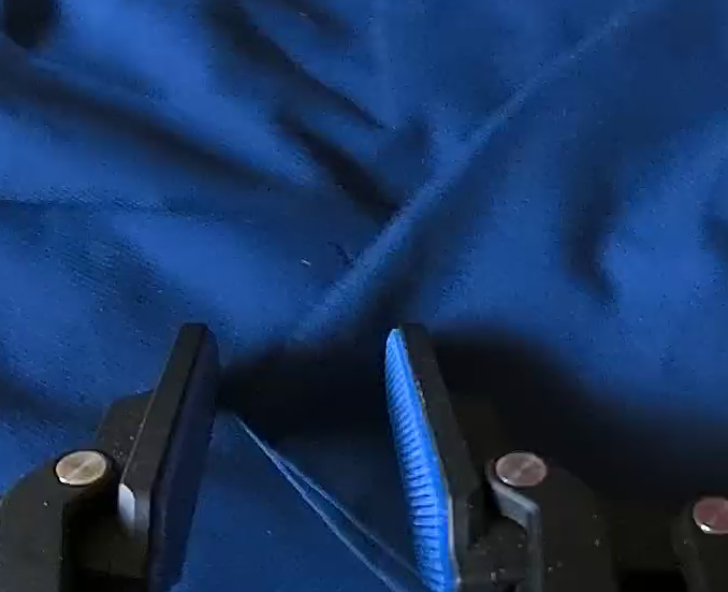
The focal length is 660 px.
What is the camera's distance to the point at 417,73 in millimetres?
153

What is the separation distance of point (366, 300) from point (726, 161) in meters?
0.091

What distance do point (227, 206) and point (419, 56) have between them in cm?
6.3

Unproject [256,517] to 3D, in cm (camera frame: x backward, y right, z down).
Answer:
(-11.1, -1.8, 3.9)

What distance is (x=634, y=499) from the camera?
113 mm

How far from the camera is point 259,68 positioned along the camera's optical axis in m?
0.149

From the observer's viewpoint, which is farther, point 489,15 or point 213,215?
point 489,15

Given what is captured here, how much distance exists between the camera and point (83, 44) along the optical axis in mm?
149

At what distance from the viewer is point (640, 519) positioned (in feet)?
0.258

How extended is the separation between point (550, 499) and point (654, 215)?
3.18 inches

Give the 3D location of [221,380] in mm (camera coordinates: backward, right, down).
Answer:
(-121, -26, 16)

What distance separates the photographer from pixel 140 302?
0.128 metres

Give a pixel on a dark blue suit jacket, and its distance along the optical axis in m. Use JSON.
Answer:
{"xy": [374, 61], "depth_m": 0.156}

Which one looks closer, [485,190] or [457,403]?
[457,403]

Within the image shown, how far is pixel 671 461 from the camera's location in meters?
0.114

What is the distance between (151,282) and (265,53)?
6.4cm

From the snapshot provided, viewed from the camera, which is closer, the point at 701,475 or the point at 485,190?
the point at 701,475

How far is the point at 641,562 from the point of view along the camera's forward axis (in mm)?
72
